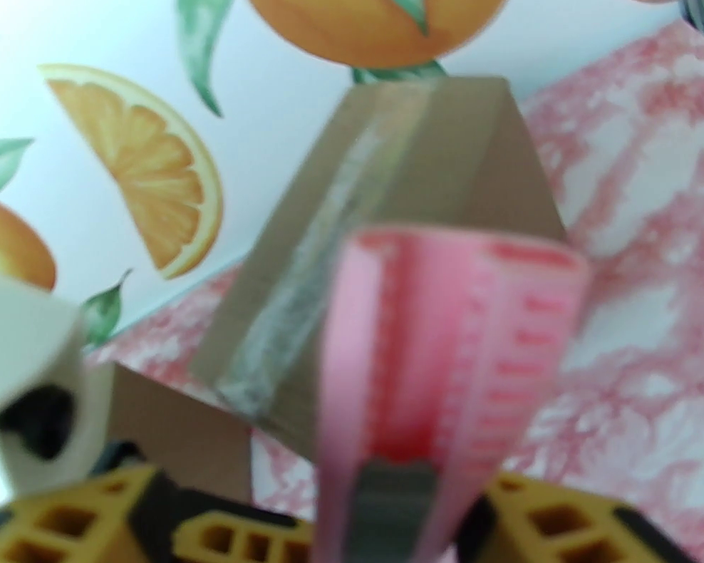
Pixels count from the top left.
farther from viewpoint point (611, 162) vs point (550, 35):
point (550, 35)
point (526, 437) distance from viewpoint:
12.0 inches
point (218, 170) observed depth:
20.7 inches
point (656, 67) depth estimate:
14.3 inches
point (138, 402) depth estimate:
13.8 inches
